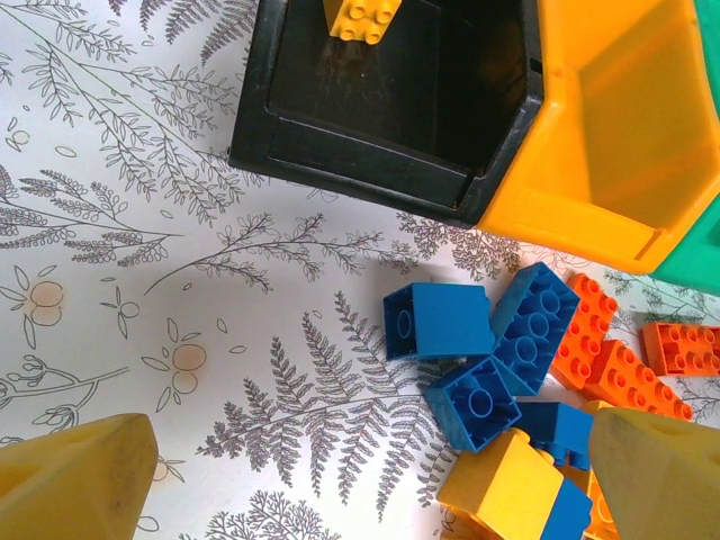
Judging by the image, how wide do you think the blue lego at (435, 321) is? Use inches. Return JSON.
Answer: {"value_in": 1.3}
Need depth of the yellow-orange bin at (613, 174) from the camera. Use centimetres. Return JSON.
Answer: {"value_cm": 28.1}
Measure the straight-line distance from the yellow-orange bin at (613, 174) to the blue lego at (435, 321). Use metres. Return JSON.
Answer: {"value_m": 0.180}
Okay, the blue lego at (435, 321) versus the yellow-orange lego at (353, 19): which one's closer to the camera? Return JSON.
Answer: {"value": "blue lego"}
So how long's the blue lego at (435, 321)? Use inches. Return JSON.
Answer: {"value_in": 1.9}
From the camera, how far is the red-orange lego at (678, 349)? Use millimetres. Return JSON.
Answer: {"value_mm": 261}
